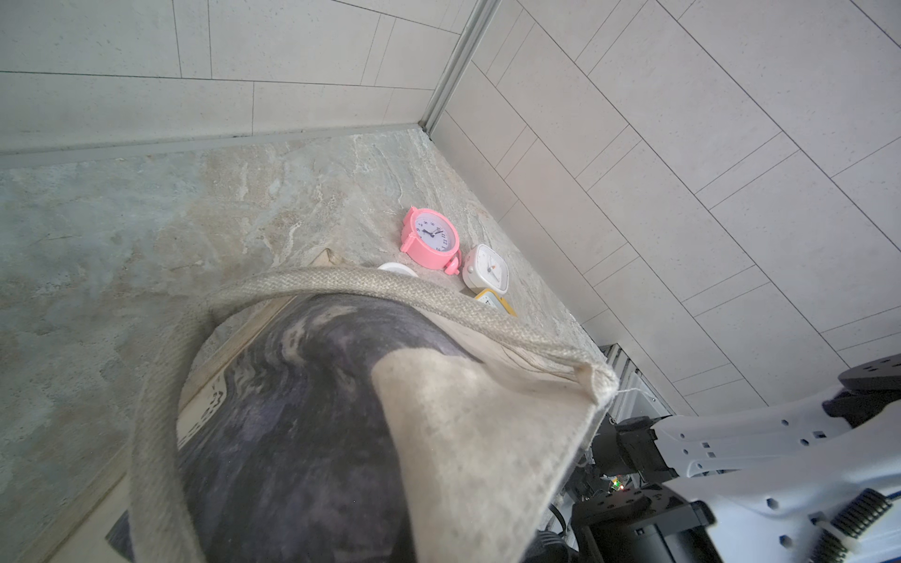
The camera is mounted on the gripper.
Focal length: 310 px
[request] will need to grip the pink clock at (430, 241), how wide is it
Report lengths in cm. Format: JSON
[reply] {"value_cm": 10.8}
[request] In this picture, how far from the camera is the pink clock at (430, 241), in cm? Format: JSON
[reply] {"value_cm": 57.0}
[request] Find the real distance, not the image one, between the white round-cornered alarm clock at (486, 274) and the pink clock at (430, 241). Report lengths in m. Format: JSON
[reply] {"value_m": 0.121}
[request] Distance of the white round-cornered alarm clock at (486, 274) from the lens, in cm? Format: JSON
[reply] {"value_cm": 59.2}
